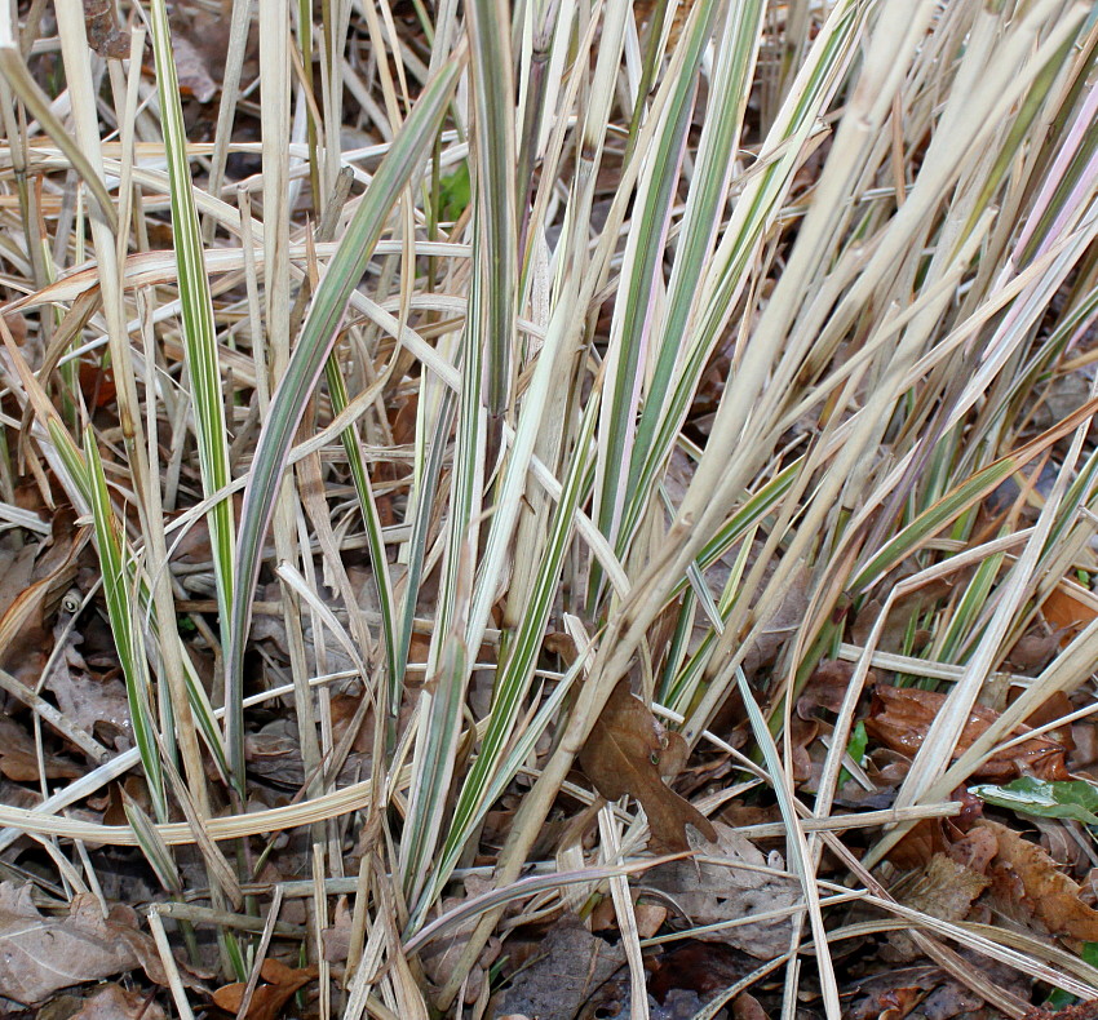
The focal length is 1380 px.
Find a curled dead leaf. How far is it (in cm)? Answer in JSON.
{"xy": [640, 768], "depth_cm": 49.3}
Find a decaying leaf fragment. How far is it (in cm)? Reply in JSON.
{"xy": [917, 717], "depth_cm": 63.8}
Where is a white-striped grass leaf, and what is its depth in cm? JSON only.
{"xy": [308, 376], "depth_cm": 45.7}
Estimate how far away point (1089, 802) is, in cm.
57.7
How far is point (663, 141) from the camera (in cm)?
46.2
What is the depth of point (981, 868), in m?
0.583
